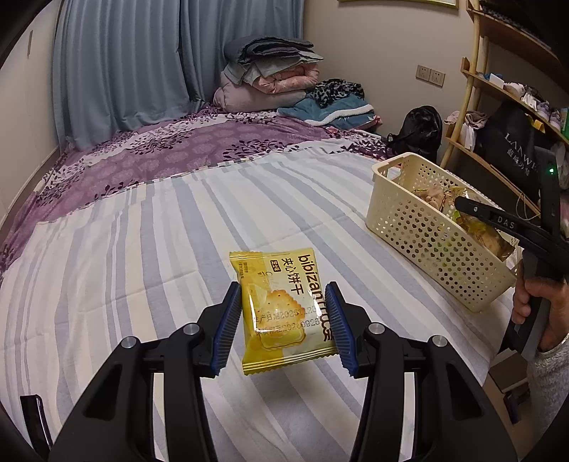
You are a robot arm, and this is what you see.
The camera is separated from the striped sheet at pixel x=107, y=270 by 26.0 centimeters.
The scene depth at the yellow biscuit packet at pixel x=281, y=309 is 11.2 centimeters.
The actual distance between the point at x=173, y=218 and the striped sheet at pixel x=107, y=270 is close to 15.5 centimeters.
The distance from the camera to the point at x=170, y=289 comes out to 25.0 centimeters.
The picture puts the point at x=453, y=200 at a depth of 23.0 centimeters.
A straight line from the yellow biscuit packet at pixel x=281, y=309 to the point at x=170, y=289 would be 20.1 centimeters long.
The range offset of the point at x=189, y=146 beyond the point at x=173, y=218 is 44.8 centimeters.
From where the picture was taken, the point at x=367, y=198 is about 41.6 centimeters away.
